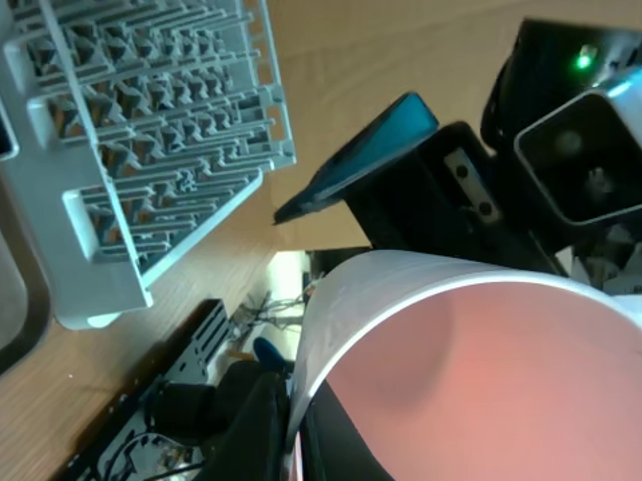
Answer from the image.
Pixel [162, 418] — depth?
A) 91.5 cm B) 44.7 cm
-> B
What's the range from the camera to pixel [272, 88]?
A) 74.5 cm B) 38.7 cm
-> A
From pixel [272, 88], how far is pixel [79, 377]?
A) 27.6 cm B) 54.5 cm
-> B
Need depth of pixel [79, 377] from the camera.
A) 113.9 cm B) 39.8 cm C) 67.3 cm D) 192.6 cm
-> B
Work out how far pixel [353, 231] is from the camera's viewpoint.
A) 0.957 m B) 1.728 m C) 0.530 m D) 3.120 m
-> A
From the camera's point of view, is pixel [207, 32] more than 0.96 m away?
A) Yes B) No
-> B
